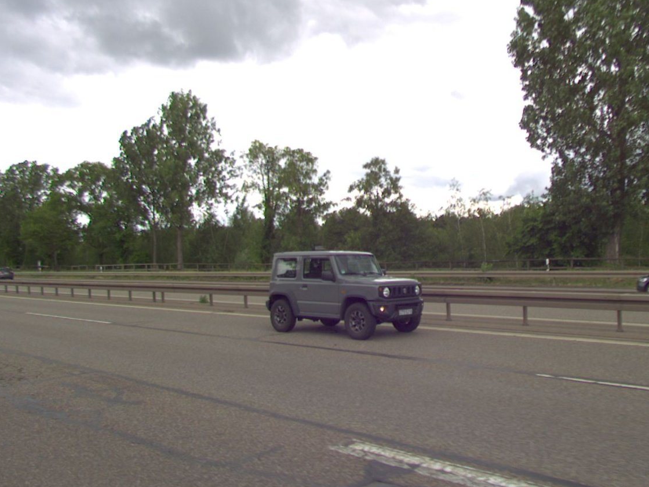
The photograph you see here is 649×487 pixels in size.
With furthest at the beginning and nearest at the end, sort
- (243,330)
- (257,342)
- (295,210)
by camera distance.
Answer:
(295,210), (243,330), (257,342)

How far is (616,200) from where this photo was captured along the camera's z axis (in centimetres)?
2975

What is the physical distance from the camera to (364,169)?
153 feet

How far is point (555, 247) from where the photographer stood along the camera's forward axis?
1309 inches

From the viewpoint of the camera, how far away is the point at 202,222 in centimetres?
7508

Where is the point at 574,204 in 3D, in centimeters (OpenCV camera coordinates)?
(1433, -219, 3198)

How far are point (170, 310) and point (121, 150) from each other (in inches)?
1927

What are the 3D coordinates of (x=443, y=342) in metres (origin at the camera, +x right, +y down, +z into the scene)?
(2.12, 1.70, 10.04)

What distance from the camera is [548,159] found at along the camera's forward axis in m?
33.5

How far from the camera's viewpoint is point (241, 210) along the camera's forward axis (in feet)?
225

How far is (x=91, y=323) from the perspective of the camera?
15.4 meters

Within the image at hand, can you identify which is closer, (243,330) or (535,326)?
(535,326)

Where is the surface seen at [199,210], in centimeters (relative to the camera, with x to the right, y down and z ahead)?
(-1565, -408, 7487)

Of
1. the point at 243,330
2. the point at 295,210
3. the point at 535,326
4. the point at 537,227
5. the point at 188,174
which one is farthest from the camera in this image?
the point at 188,174

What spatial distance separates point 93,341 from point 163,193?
59.6 metres

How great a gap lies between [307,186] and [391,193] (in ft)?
28.0

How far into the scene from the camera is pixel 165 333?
12.7m

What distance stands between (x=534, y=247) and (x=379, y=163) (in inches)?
680

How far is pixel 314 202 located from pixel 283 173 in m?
3.86

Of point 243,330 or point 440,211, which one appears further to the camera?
point 440,211

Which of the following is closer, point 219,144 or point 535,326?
point 535,326

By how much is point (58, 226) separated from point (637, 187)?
7262 centimetres

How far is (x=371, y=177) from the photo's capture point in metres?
47.0
